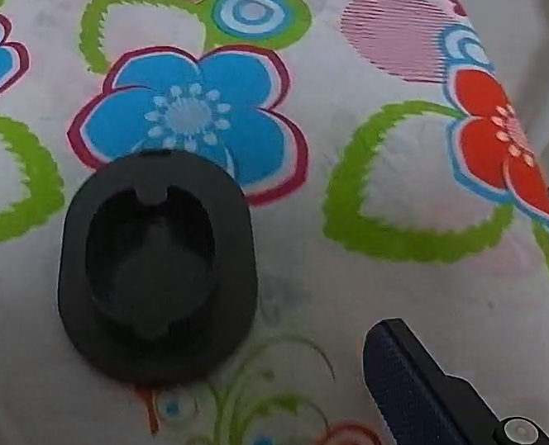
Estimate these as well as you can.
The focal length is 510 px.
<question>Depth estimate for the spot at pixel (296, 149), please. Measure in metres.</question>
<answer>approximately 0.167m</answer>
<question>Identify the one closer to the camera: the spot at pixel (202, 353) or the spot at pixel (492, 238).</question>
<answer>the spot at pixel (202, 353)</answer>
<question>How far is the spot at pixel (116, 357) from where the picture was taken (metres)?</question>
<answer>approximately 0.122m</answer>
<question>How far off is the spot at pixel (202, 353) from the spot at pixel (492, 238) (metres)?</question>
<answer>approximately 0.095m</answer>
